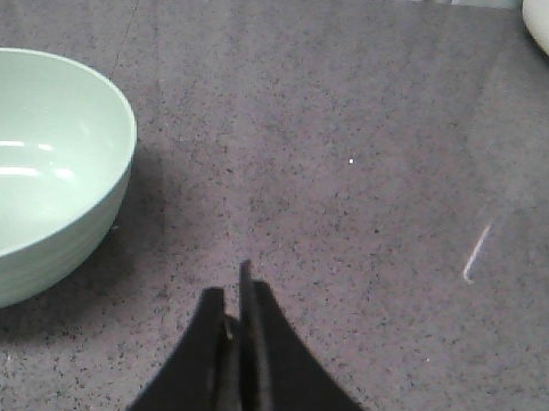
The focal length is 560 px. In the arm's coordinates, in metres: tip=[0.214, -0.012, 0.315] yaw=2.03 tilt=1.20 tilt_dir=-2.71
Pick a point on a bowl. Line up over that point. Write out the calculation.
Bowl: pixel (0, 148)
Where the gripper would land: below the picture
Error right in the picture ≈ -0.161 m
Error up in the picture ≈ 0.256 m
Picture right, in the arm's axes = (cos(yaw), sin(yaw)) = (cos(2.03), sin(2.03)) = (-0.443, 0.896)
Picture up, in the arm's axes = (-sin(yaw), cos(yaw)) = (-0.896, -0.443)
Move = error right · picture right + error up · picture up = -0.161 · (-0.443, 0.896) + 0.256 · (-0.896, -0.443) = (-0.158, -0.258) m
Goal = tip + move = (0.214, -0.012) + (-0.158, -0.258) = (0.056, -0.270) m
Length of the move = √((-0.158)² + (-0.258)²) = 0.303 m
Lined up already (within 0.02 m)? 0.303 ≥ 0.02, so no
